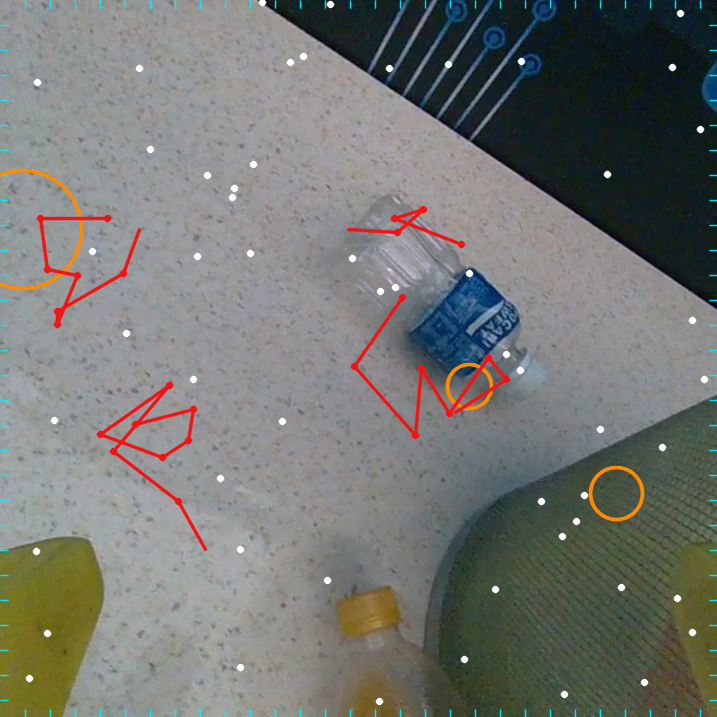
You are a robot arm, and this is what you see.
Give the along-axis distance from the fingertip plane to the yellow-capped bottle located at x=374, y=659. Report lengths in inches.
Approximately 4.5 in
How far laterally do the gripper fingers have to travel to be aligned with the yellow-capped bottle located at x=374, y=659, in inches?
Left by 0.2 in
